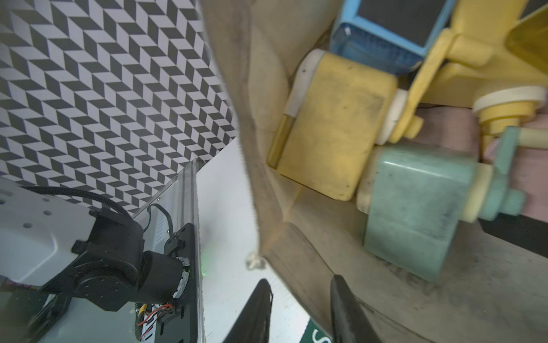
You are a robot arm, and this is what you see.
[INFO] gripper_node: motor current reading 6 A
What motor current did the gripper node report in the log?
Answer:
6 A
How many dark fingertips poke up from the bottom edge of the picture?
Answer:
Two dark fingertips poke up from the bottom edge.
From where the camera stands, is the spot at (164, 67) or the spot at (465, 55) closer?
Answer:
From the camera's viewpoint, the closer of the spot at (164, 67) and the spot at (465, 55) is the spot at (465, 55).
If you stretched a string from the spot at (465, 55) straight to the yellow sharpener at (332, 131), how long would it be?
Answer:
The estimated distance from the yellow sharpener at (332, 131) to the spot at (465, 55) is 91mm.
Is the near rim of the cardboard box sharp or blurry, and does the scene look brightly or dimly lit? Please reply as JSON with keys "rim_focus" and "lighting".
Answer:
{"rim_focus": "blurry", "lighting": "dim"}
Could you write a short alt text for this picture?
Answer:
A tilted close-up of a cardboard box holding colourful plastic objects, with a black-and-white patterned surface and dark robotic hardware to the left.
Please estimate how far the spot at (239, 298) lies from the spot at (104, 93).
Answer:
The 3D distance between the spot at (239, 298) and the spot at (104, 93) comes to 482mm.
